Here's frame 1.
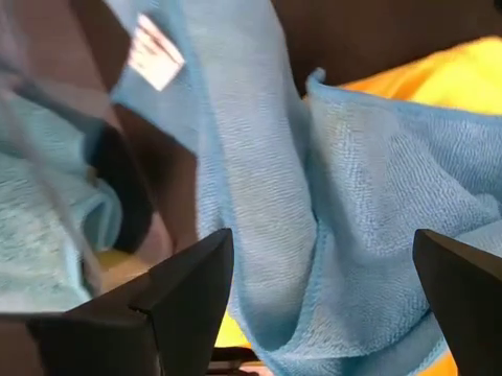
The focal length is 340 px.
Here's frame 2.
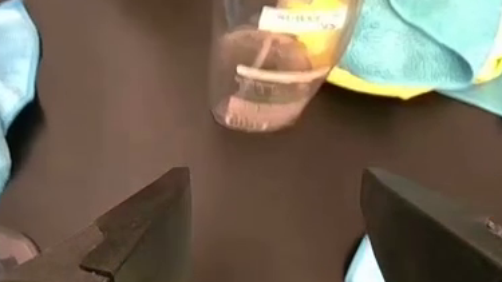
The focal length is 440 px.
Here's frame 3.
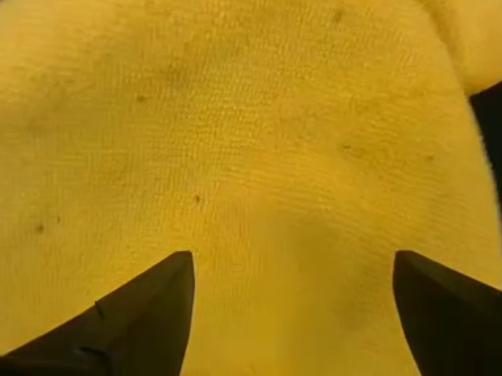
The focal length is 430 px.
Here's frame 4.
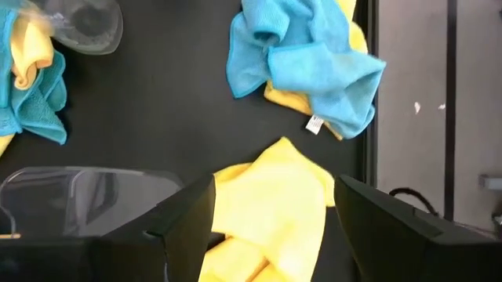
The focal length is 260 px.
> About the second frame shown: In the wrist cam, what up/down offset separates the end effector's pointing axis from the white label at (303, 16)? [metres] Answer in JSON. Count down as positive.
{"down_m": -0.03}
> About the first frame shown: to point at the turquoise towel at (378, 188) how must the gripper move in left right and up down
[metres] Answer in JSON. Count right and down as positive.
{"right_m": 0.03, "down_m": 0.00}
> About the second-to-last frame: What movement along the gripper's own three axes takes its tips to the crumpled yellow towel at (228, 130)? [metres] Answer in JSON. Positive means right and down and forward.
{"right_m": -0.02, "down_m": -0.03, "forward_m": 0.03}
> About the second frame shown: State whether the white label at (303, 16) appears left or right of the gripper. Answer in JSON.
{"value": "right"}
